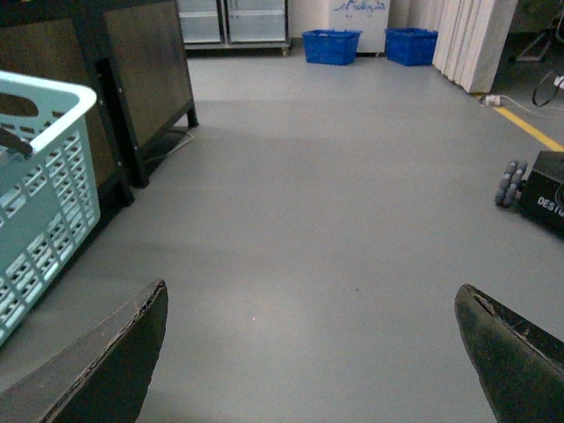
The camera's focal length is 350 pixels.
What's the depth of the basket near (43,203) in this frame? 0.374 m.
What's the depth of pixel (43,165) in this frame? 0.352 m.
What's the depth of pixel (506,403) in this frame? 0.080 m.
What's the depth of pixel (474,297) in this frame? 0.091 m.
